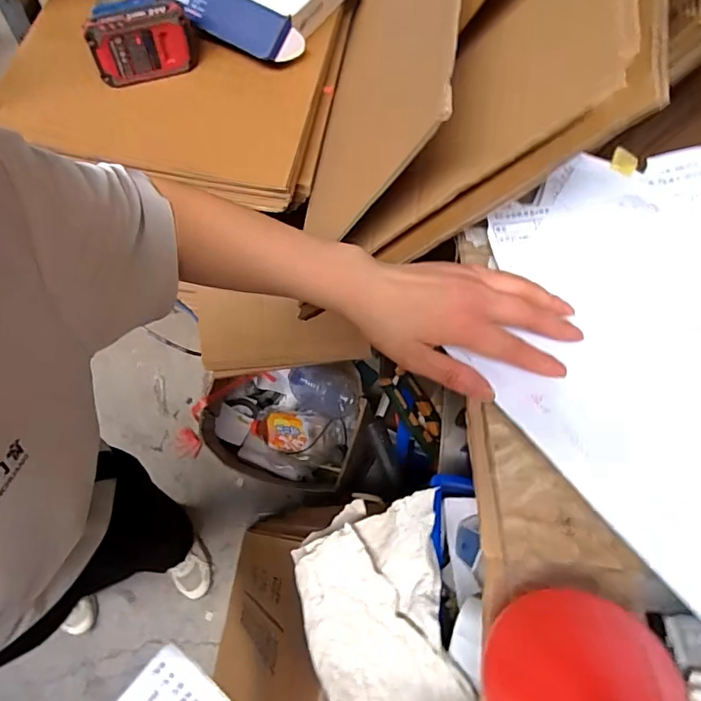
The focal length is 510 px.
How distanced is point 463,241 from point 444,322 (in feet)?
0.390

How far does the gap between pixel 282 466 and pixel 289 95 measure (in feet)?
2.612

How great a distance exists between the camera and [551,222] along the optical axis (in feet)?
1.440

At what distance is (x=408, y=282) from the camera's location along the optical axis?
35.8cm

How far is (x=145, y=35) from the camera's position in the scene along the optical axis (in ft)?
1.880

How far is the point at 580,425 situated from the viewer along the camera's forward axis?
1.251 ft

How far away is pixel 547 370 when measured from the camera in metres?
0.371

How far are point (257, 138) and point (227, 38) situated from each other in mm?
135

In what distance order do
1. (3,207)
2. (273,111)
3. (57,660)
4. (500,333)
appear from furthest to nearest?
(57,660), (273,111), (500,333), (3,207)

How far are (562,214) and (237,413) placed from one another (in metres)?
1.023

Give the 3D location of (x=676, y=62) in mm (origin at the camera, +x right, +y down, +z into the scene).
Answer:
(250, -227, 431)

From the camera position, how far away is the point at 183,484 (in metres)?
1.325

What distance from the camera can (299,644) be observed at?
2.738ft

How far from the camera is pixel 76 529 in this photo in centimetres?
37.3

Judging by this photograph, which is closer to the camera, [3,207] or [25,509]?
[3,207]

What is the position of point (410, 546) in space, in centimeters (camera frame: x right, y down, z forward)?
(4.9, 17.2, 46.8)

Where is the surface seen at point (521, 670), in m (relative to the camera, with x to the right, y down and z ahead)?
(0.090, 0.174, 0.301)

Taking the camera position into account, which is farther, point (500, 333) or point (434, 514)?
point (434, 514)

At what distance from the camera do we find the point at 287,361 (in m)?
0.969

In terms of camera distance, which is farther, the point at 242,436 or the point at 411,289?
the point at 242,436

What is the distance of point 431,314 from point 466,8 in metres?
0.260

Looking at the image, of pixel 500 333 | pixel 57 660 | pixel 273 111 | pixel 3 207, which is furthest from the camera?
pixel 57 660

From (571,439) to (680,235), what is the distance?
0.198 metres
